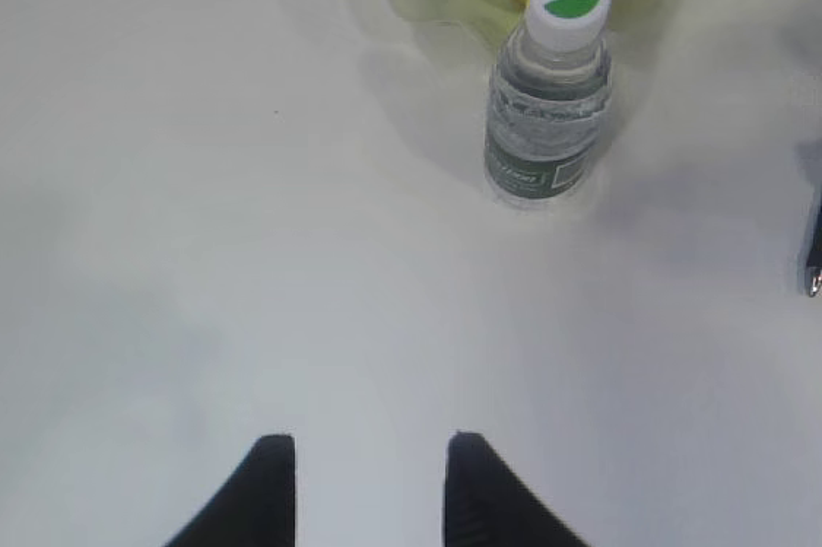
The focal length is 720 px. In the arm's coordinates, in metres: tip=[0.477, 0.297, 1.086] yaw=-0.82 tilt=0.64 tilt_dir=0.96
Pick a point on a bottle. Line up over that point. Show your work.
Bottle: pixel (551, 76)
Going straight down, the gripper lands at: (438, 488)
Gap right in the image ≈ 0.056 m
Gap up in the image ≈ 0.173 m
Image right, in the arm's axes = (cos(yaw), sin(yaw)) = (cos(-0.82), sin(-0.82)) = (0.682, -0.731)
Image up, in the arm's axes = (-sin(yaw), cos(yaw)) = (0.731, 0.682)
Move = gap right × image right + gap up × image up = 0.056 × (0.682, -0.731) + 0.173 × (0.731, 0.682) = (0.165, 0.077) m
Goal = tip + move = (0.477, 0.297) + (0.165, 0.077) = (0.642, 0.374) m
Distance to move = √(0.165² + 0.077²) = 0.182 m
Lined up before moving (within 0.02 m)? 0.182 ≥ 0.02, so no
